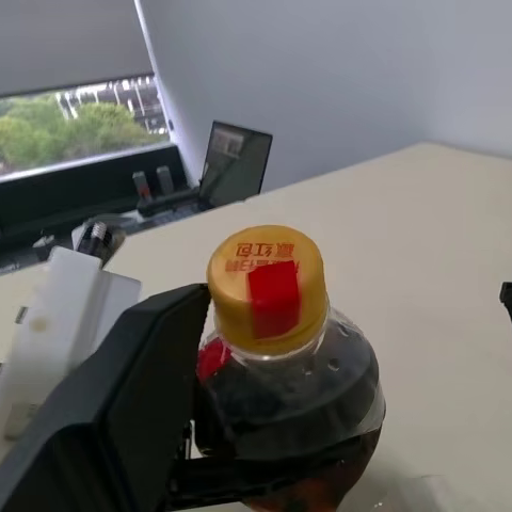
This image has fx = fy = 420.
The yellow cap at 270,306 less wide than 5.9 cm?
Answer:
yep
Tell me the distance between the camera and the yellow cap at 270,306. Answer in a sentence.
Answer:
Looking through the camera, the yellow cap at 270,306 is about 9.2 cm away.
